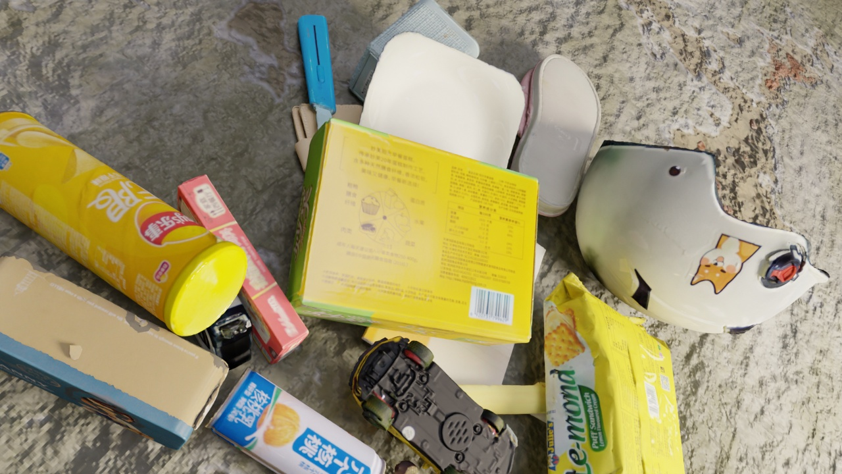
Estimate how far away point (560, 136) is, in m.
0.72
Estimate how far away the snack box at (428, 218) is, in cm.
53.1
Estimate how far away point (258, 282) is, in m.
0.48
